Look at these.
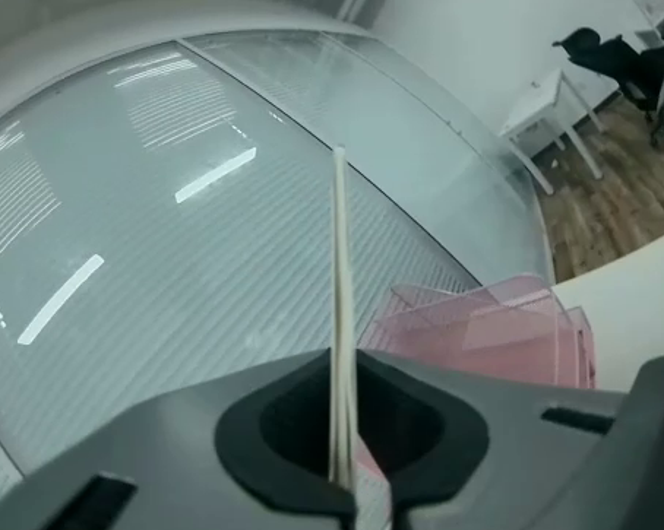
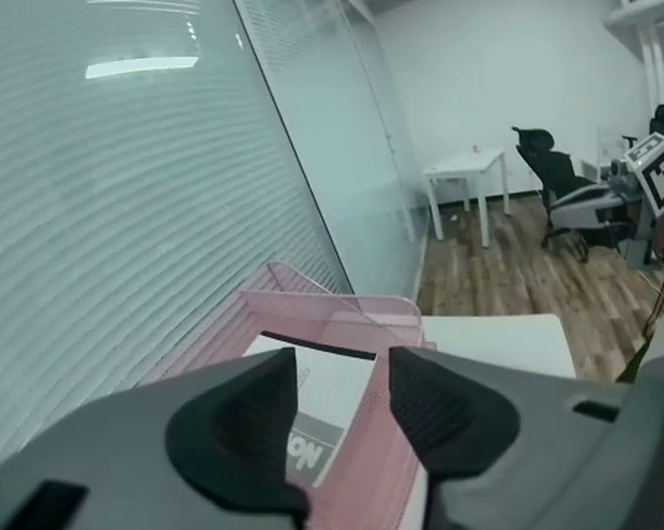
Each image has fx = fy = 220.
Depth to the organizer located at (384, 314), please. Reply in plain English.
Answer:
I'd estimate 26.1 cm.
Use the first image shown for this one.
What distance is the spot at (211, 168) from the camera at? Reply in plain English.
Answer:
46.9 cm.
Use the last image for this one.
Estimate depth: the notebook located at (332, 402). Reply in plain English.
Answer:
Looks like 21.6 cm.
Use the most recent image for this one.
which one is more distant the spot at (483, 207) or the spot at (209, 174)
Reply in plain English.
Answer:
It's the spot at (483, 207).
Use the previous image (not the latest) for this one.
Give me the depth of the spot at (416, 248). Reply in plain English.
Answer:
It's 62.3 cm away.
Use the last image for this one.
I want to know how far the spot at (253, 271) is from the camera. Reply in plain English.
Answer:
47.7 cm, roughly.
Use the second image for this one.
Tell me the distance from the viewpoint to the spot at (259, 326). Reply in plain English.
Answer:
41.2 cm, roughly.
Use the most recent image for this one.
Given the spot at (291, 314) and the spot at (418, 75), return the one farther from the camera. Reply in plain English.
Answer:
The spot at (418, 75) is further.
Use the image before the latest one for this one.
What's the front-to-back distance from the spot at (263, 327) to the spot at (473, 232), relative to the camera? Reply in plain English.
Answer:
Close to 39.3 cm.
